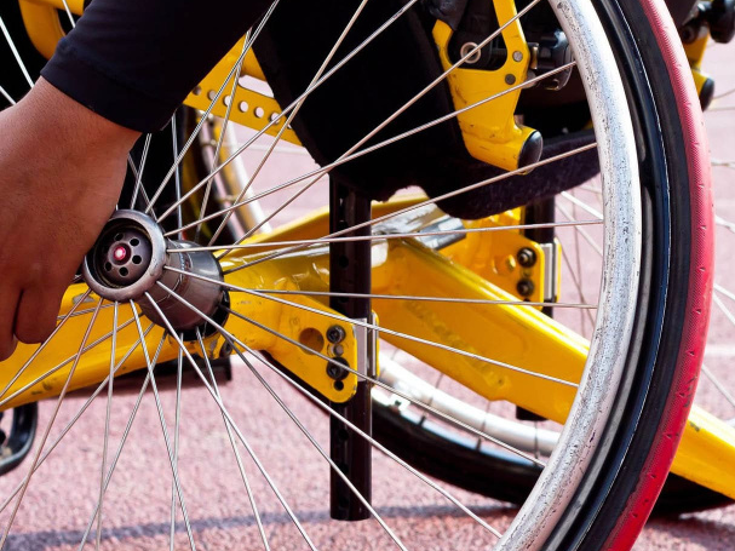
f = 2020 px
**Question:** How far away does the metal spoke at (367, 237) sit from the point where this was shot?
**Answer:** 116.7 cm

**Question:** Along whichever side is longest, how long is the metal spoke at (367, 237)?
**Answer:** 25.4 cm

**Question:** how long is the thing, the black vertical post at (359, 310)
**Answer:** 20.3 cm

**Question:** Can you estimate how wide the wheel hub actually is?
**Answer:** 4.1 cm

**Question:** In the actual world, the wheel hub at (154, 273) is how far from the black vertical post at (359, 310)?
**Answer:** 15.2 cm

